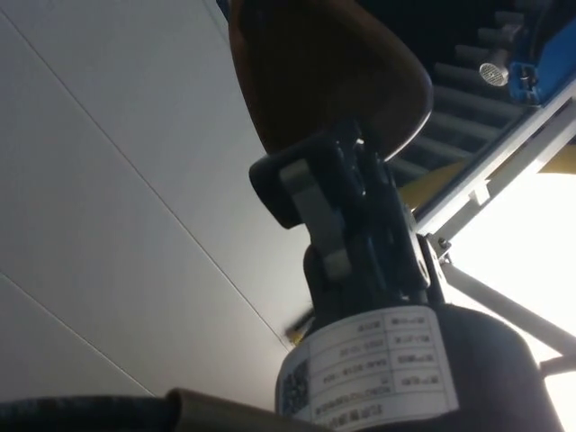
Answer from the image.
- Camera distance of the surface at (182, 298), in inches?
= 68.9
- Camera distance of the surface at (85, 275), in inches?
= 61.2
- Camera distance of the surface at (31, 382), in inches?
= 62.9
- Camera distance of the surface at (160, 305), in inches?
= 67.7
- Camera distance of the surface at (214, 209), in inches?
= 66.2
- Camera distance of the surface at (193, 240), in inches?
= 66.3
